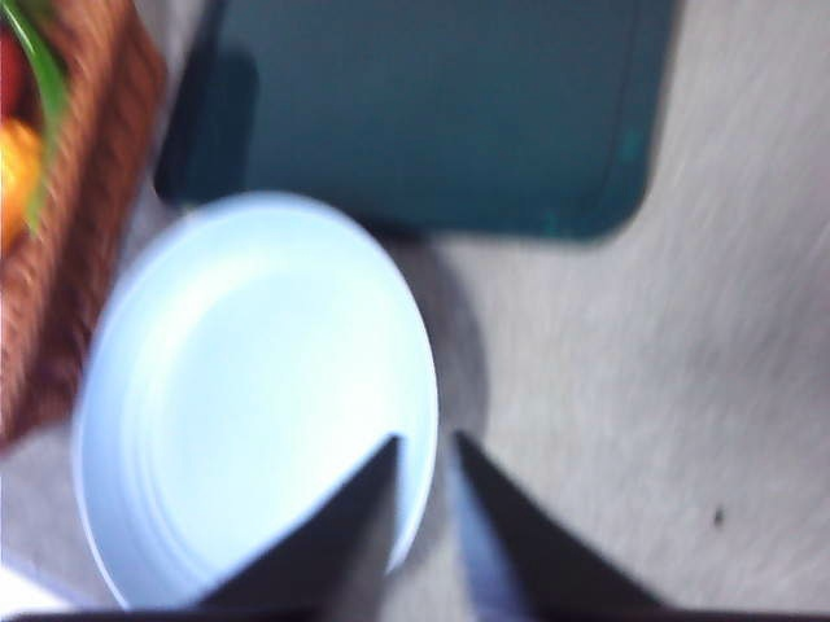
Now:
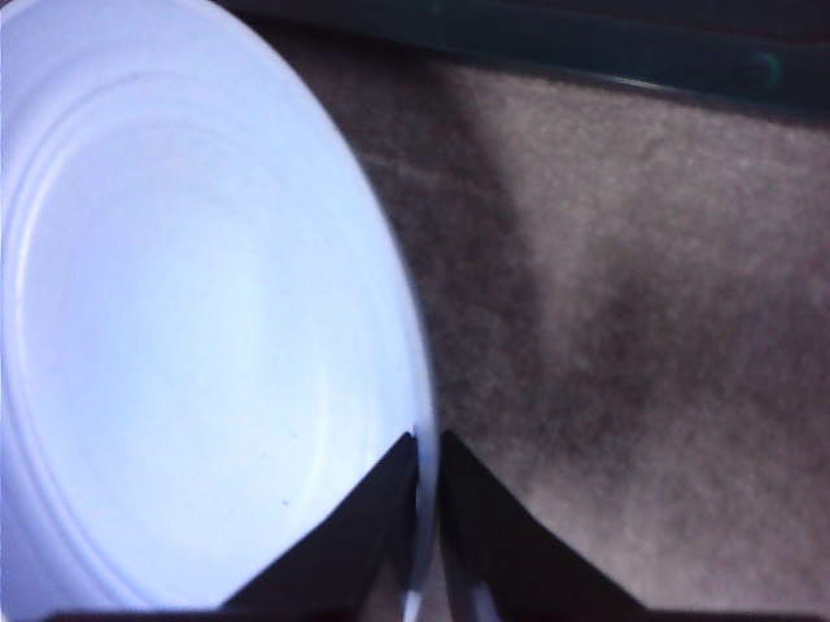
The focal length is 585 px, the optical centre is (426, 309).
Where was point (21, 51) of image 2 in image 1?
[196, 233]
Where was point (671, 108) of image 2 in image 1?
[522, 240]
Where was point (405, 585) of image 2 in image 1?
on the gripper
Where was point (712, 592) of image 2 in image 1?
[572, 469]
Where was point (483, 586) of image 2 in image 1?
on the gripper
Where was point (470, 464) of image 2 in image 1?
on the gripper
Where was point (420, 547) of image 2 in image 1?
on the gripper
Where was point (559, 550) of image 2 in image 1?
on the gripper
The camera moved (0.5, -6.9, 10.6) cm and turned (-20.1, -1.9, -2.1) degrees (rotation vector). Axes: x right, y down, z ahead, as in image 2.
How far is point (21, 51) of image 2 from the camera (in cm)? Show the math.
Match in image 1: (196, 233)
Lens distortion: small
With the camera's turn undone = (196, 233) rotated by (20.1, 1.9, 2.1) degrees = (200, -2)
Disparity in x = 200 - 21 = 179 px
Pixels from centre = 200 - 426 = -226 px
Depth = (focal length * move right - pixels from centre * move ahead) / disparity = (585 * 0.5 - (-226) * 10.6) / 179 = (292.5 - (-2395.6)) / 179 = 2688.1 / 179 = 15.0 cm
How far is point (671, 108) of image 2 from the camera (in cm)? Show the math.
Match in image 1: (522, 240)
Lens distortion: small
With the camera's turn undone = (522, 240) rotated by (20.1, 1.9, 2.1) degrees = (561, 17)
Disparity in x = 561 - 671 = -110 px
Pixels from centre = 561 - 426 = 135 px
Depth = (focal length * move right - pixels from centre * move ahead) / disparity = (585 * 0.5 - 135 * 10.6) / (-110) = (292.5 - 1431) / (-110) = -1138.5 / (-110) = 10.3 cm
